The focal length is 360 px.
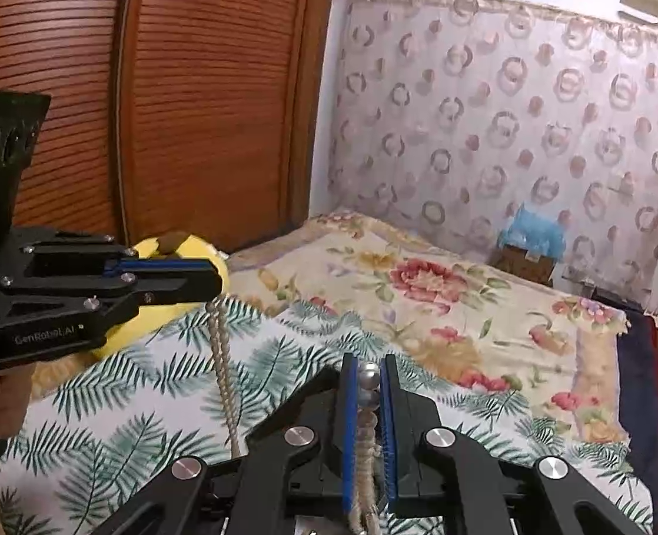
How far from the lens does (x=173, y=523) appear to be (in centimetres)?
5.1

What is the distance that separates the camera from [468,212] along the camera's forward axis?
201.9cm

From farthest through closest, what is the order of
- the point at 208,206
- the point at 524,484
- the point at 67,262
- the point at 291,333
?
1. the point at 208,206
2. the point at 291,333
3. the point at 67,262
4. the point at 524,484

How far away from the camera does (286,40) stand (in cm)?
116.1

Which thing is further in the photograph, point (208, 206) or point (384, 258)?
point (384, 258)

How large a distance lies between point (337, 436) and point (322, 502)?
0.018 m

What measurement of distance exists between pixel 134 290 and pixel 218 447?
25.7 centimetres

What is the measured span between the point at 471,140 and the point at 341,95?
0.891 m

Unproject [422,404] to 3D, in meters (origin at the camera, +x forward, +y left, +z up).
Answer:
(0.093, -0.025, -0.038)

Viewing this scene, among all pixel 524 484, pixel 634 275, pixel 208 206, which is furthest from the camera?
pixel 634 275

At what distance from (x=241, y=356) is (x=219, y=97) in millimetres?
904

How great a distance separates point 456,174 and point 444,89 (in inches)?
20.32

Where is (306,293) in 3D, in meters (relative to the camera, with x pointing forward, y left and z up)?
(1.102, 0.069, -0.078)

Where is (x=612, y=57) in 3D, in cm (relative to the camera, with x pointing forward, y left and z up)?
(122.5, -144.4, 114.1)

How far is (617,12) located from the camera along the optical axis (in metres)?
1.098

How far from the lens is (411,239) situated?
4.989 ft

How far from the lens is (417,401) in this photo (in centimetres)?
9.4

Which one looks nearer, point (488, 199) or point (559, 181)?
point (559, 181)

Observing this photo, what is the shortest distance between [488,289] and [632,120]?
1.328 meters

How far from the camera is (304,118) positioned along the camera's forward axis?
1.467 meters

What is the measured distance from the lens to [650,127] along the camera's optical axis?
1.227 metres

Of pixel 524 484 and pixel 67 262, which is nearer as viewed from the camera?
pixel 524 484

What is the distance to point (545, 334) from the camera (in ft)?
3.232
